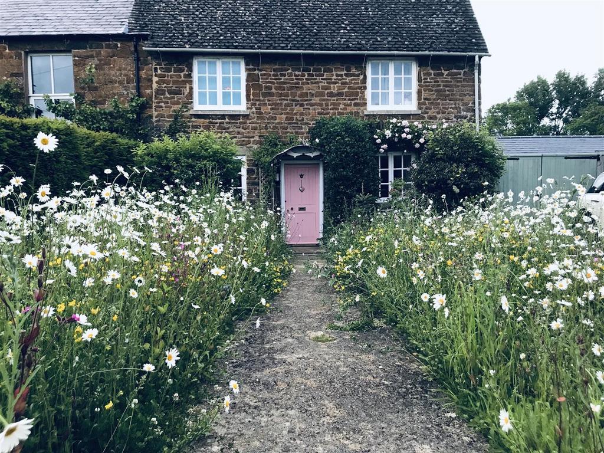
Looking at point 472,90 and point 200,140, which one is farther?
point 472,90

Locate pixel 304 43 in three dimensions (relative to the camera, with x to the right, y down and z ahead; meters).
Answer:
(0.06, -4.96, 12.52)

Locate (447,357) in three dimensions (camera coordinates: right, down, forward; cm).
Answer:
(107, 95, 336)

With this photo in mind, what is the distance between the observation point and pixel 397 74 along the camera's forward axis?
13008mm

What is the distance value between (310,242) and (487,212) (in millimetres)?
7062

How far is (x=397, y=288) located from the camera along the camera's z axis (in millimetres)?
4863

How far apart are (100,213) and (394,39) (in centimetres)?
1090

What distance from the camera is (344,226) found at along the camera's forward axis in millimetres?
9250

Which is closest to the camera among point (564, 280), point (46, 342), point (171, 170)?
point (46, 342)

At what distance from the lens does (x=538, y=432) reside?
247 cm

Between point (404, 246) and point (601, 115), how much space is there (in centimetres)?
4337

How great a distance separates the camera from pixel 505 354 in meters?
3.29

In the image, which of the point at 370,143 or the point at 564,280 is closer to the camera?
the point at 564,280

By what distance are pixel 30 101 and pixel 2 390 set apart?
12.9m

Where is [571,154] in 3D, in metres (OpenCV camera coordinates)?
(9.28, -2.47, 15.88)

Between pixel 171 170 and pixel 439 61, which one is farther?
pixel 439 61

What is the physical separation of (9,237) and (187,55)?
1140 centimetres

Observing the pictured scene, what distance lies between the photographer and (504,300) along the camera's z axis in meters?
2.68

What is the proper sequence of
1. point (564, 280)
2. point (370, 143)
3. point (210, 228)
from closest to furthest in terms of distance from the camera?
point (564, 280) → point (210, 228) → point (370, 143)

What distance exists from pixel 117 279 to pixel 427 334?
2.48 meters

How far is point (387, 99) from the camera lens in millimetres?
13047

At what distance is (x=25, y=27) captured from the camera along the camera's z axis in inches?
491

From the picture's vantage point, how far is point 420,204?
375 inches
